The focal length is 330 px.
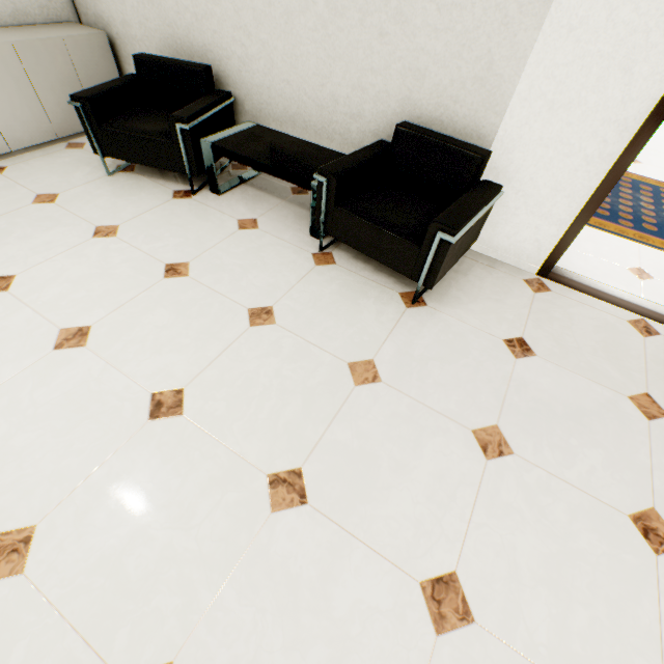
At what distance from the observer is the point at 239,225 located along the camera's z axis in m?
2.75

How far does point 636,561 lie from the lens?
1420 millimetres

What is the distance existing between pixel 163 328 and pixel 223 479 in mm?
1004

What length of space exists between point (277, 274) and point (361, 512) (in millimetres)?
1621

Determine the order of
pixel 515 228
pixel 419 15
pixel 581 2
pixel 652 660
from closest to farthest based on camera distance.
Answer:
pixel 652 660 → pixel 581 2 → pixel 419 15 → pixel 515 228

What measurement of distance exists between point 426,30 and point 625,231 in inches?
107

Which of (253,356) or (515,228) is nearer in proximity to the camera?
(253,356)

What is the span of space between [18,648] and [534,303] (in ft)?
10.3

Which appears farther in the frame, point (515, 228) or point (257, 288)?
point (515, 228)

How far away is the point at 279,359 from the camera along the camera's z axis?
6.32 feet

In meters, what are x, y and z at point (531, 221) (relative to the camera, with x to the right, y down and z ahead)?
(1.49, -0.82, 2.47)

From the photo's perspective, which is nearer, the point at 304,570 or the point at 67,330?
the point at 304,570

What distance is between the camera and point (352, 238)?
7.70ft

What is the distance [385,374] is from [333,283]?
2.66 ft

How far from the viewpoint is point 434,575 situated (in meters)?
1.32

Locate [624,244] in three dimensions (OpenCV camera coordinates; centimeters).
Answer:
(274, -82, 312)

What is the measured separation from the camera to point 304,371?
1.89 m

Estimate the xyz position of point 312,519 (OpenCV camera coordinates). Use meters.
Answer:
(-0.08, 0.80, 1.41)

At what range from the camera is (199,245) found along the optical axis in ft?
8.32

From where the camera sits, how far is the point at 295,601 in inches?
48.6

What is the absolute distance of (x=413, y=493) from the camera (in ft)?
4.98

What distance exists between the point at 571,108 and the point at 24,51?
4.34 m

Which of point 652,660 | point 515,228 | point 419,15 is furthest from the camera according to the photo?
point 515,228
